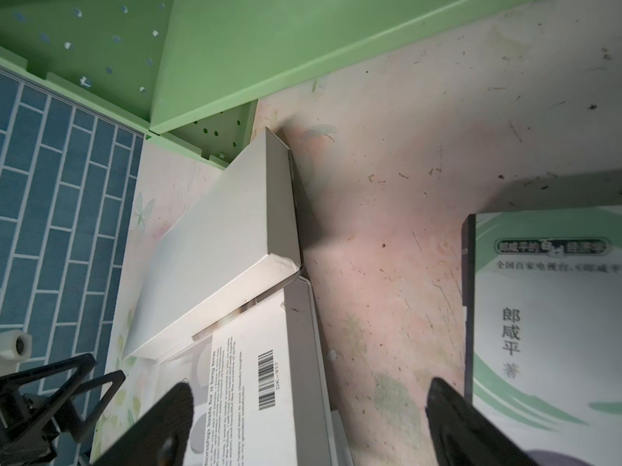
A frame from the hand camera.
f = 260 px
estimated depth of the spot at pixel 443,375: 18.7 cm
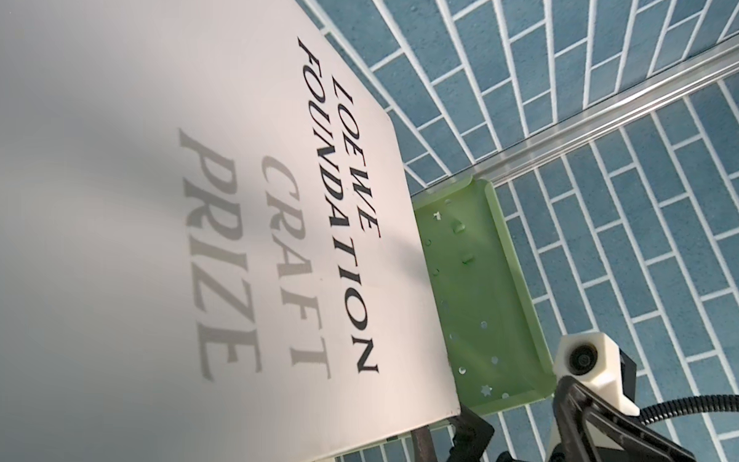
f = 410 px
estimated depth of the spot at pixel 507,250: 36.0 cm
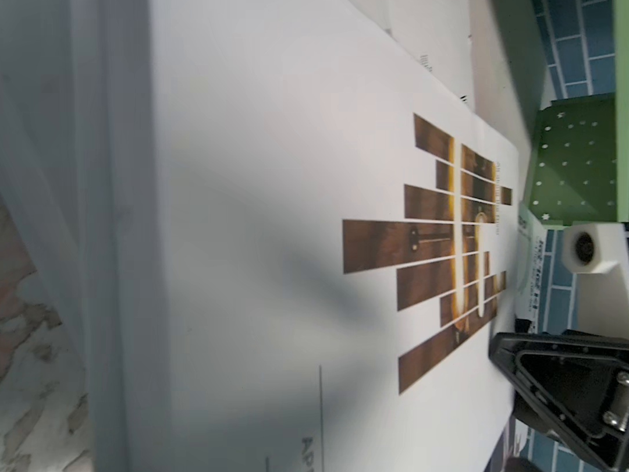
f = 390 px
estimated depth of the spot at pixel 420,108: 15.7 cm
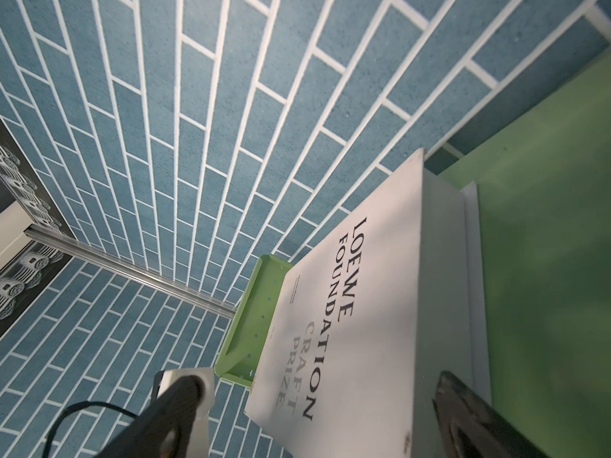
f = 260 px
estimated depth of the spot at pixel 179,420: 8.1 cm
